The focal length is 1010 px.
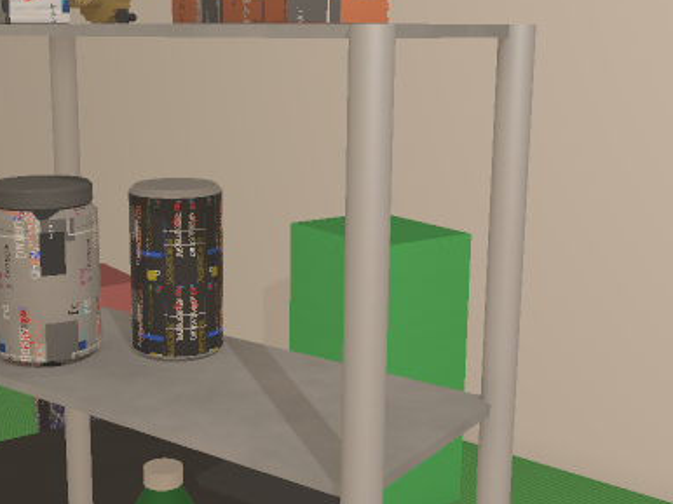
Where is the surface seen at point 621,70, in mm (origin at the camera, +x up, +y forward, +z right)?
(498, 2811, 780)

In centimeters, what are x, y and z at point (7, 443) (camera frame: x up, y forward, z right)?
(-22.1, 113.6, -37.7)

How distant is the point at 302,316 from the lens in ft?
9.35

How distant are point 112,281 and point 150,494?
181.6cm

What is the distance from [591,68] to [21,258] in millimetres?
2442

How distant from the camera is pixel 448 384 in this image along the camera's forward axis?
2.79 m

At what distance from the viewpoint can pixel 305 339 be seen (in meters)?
2.85

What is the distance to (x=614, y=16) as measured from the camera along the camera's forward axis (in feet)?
9.18

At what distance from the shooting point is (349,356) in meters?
0.49

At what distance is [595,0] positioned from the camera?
9.259 ft

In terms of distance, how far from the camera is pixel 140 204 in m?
0.68

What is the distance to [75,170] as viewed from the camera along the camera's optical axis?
0.82 meters

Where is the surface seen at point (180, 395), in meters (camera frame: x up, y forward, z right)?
(-0.091, 0.638, -0.100)

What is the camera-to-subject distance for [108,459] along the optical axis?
3.618ft

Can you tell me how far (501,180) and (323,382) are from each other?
17.8 cm
